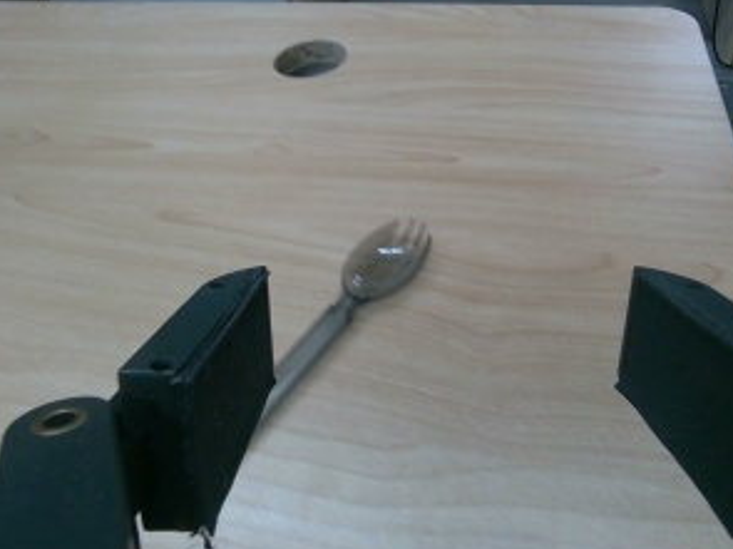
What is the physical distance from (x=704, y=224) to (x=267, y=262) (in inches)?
7.53

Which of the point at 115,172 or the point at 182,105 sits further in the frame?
the point at 182,105

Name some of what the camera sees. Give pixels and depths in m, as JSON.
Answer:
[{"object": "grey metal spork", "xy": [386, 259], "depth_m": 0.232}]

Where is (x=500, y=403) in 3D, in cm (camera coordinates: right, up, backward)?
(4.7, -4.5, -18.6)

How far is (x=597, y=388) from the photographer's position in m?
0.184

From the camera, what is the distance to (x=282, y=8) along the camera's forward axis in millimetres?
416

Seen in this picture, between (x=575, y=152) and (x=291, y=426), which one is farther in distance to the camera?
(x=575, y=152)

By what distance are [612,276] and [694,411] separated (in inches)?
5.84

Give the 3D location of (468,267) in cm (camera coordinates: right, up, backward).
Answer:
(4.3, 0.3, -22.6)

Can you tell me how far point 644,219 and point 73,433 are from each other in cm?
23.1

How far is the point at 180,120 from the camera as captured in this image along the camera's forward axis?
1.080 ft

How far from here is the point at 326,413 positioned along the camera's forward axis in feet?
0.633

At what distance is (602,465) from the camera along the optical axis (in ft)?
0.550

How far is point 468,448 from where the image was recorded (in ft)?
0.583

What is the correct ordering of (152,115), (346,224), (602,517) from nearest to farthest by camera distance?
(602,517) < (346,224) < (152,115)

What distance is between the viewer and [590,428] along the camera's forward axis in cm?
17.6

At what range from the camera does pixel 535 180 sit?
25.5 centimetres

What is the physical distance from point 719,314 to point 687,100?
25.7cm
